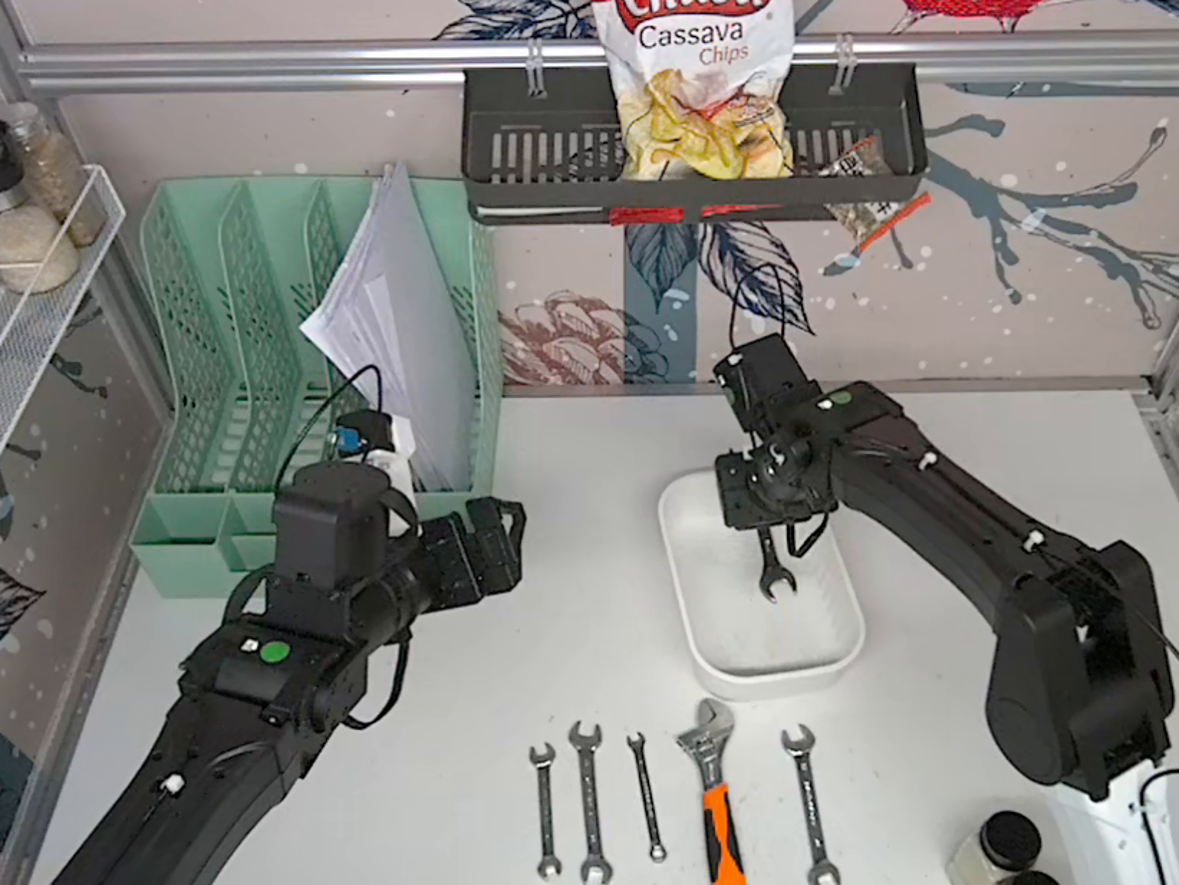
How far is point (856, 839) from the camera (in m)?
0.893
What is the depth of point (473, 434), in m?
1.156
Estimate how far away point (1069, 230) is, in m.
1.156
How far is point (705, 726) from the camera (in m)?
0.950
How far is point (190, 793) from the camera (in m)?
0.499
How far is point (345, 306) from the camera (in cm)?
90.0
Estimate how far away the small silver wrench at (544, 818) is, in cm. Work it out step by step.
Edge pixels: (540, 753), (548, 882)
Actual size ≈ 10.9 cm
Size in pixels = sqrt((548 - 540)^2 + (882 - 753)^2) = 129 px
Focal length ≈ 1040 px
Distance = focal length * actual size / size in pixels = 1040 * 10.9 / 129 = 87.9 cm
